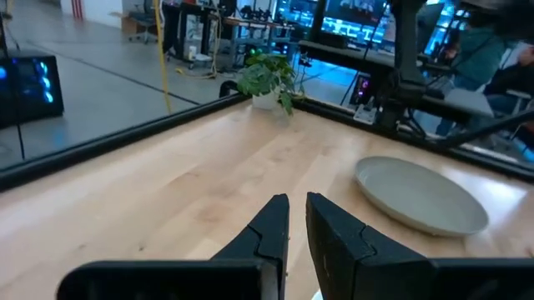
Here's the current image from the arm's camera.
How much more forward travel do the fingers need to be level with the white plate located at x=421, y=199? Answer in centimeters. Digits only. 28
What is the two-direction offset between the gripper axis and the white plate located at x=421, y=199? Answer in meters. right: 0.23; down: 0.16
